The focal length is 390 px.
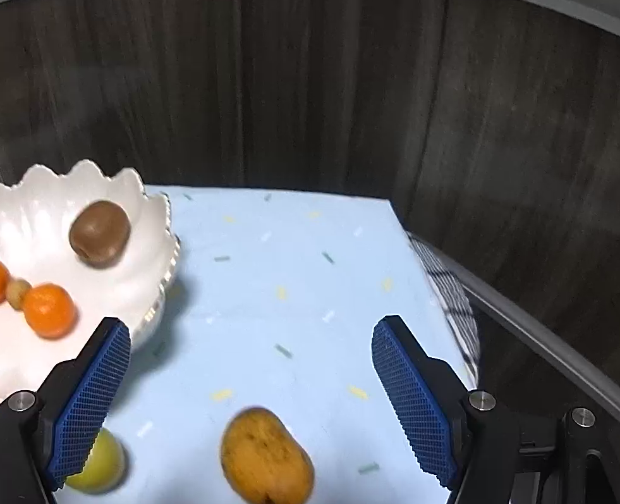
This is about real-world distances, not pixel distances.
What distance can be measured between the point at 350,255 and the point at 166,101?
41.2 cm

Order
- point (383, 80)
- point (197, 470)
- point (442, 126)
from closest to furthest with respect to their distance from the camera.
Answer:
1. point (197, 470)
2. point (442, 126)
3. point (383, 80)

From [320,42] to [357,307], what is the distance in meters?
0.348

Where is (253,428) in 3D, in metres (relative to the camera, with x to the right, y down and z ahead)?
(-0.031, 0.108, 0.219)

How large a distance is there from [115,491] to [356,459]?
0.520 ft

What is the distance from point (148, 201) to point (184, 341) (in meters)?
0.133

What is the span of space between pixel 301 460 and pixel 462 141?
1.105ft

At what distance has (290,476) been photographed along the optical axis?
0.634 feet

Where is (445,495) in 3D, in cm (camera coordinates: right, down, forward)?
(9.6, 16.1, 21.1)

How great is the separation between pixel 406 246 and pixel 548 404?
29.5cm

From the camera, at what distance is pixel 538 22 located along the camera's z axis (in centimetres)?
25.8

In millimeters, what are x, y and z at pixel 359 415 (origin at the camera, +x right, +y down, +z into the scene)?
(38, 116, 260)

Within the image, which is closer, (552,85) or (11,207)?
(552,85)

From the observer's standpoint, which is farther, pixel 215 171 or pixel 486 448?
pixel 215 171

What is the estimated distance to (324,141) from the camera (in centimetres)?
54.7

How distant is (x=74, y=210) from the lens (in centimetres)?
35.3

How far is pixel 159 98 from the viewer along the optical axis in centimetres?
55.7

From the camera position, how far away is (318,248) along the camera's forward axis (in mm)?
390

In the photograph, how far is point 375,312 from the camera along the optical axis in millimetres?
331

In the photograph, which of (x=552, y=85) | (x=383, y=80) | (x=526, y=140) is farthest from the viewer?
(x=383, y=80)

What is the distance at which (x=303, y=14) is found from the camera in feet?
1.515

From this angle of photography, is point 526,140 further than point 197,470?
Yes

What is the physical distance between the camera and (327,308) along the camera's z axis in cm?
33.4
